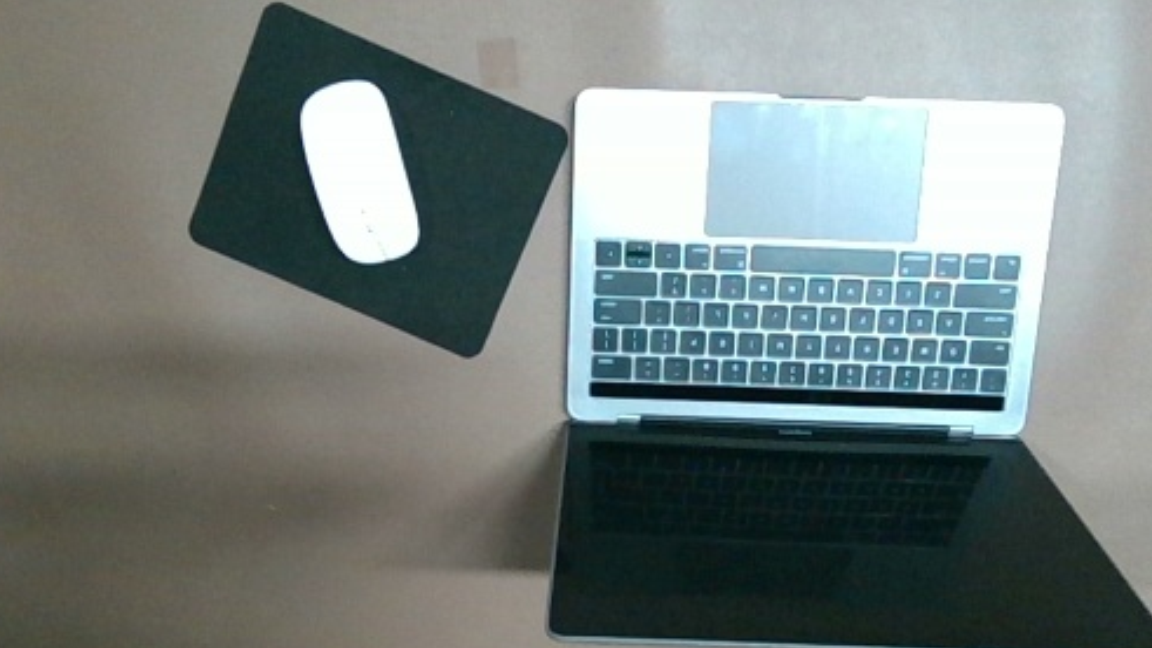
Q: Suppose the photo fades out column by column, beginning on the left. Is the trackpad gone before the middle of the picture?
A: no
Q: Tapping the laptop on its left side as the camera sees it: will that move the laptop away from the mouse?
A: yes
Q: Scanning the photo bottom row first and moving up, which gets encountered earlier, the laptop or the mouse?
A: the laptop
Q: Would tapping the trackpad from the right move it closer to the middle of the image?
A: yes
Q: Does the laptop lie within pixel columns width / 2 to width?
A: yes
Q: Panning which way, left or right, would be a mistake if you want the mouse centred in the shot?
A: right
